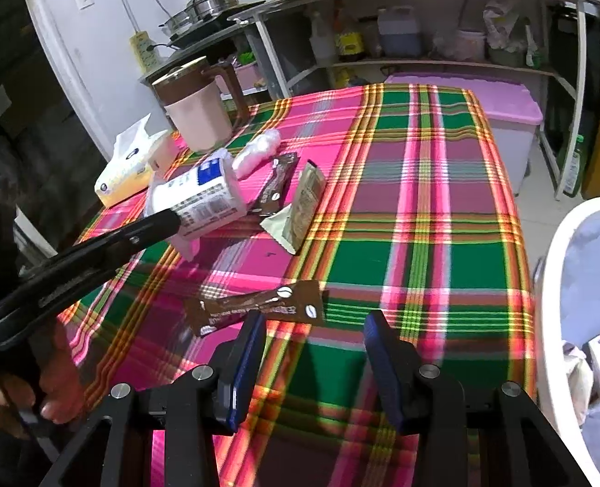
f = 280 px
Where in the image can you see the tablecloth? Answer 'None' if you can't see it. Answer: (425,195)
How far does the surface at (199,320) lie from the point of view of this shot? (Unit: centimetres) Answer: 17.5 cm
